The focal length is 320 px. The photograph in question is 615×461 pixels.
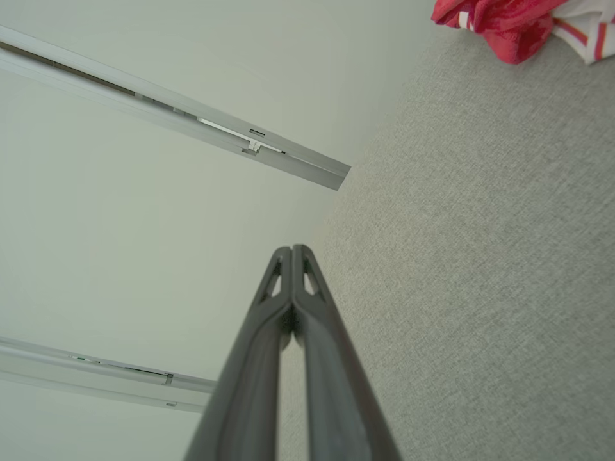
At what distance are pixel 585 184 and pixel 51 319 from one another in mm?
1373

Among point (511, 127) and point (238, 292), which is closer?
point (511, 127)

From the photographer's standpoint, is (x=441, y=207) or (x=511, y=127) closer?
(x=511, y=127)

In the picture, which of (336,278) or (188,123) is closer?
(336,278)

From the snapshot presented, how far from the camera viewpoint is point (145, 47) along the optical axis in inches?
23.42

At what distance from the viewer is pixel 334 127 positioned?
2.355 feet

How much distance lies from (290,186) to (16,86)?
64.7 cm

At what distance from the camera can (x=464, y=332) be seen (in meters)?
0.196

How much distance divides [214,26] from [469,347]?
26.16 inches

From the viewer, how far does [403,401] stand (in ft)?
0.725

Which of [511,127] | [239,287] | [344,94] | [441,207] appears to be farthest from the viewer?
[239,287]

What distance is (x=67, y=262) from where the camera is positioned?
34.87 inches

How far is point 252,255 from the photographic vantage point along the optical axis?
3.024ft

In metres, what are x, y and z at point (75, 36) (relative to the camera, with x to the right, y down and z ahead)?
(-0.457, -0.385, 0.571)

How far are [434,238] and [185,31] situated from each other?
2.024 ft

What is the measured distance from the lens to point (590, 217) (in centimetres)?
15.5

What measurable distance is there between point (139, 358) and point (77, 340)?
0.231 meters

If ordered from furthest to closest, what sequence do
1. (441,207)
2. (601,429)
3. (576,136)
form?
(441,207)
(576,136)
(601,429)

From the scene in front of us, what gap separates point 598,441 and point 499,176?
0.143m

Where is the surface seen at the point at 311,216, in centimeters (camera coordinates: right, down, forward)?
(1.1, -3.7, 85.9)

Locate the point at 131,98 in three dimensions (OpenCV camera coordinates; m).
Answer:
(-0.380, -0.286, 0.646)

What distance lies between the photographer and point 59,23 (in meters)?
0.555

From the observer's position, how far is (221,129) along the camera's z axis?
705 mm
